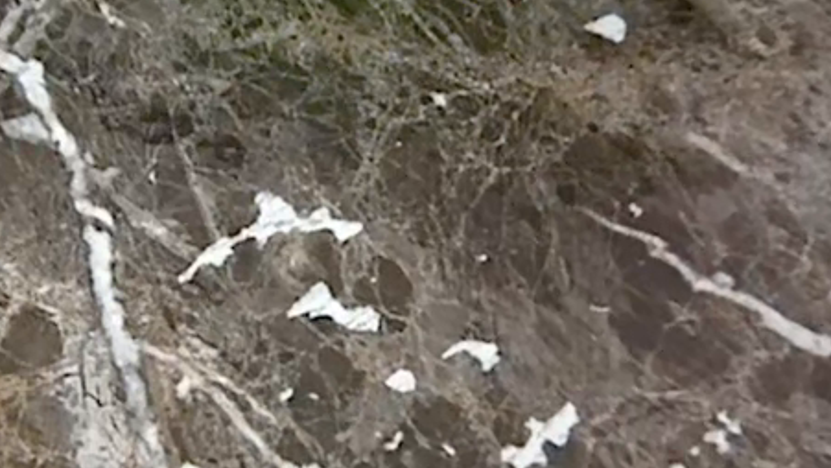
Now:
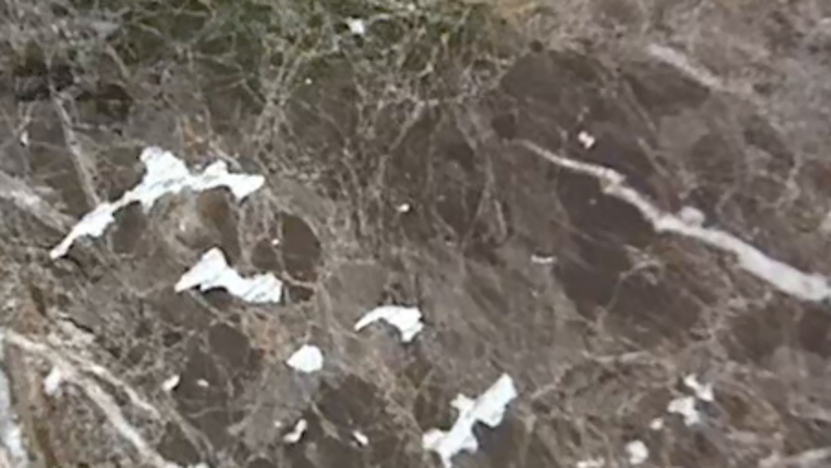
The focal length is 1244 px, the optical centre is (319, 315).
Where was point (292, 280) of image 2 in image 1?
[388, 314]
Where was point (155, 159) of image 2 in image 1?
[267, 202]
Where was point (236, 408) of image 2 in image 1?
[342, 418]
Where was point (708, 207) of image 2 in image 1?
[737, 273]
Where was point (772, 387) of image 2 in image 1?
[789, 426]
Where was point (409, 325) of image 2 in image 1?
[488, 357]
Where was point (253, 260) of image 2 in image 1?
[354, 294]
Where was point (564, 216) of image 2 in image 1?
[617, 273]
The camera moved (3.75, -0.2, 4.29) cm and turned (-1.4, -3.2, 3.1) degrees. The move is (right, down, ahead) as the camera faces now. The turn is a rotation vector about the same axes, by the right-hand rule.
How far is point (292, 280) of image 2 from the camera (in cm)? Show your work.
Same point in image 1: (388, 314)
Lens distortion: small
With the camera's turn undone = (388, 314) rotated by (1.4, 3.2, -3.1) degrees = (457, 278)
Parallax in x = 457 - 292 = 165 px
Pixels from centre = 457 - 319 = 138 px
Depth = (focal length * move right - pixels from centre * move ahead) / parallax = (1244 * 3.75 - 138 * 4.29) / 165 = (4665 - 592.02) / 165 = 4072.98 / 165 = 24.7 cm
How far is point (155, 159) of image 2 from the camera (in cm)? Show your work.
Same point in image 1: (267, 202)
Lens distortion: small, but non-square pixels can throw off triangulation
Depth ~ 26.5 cm
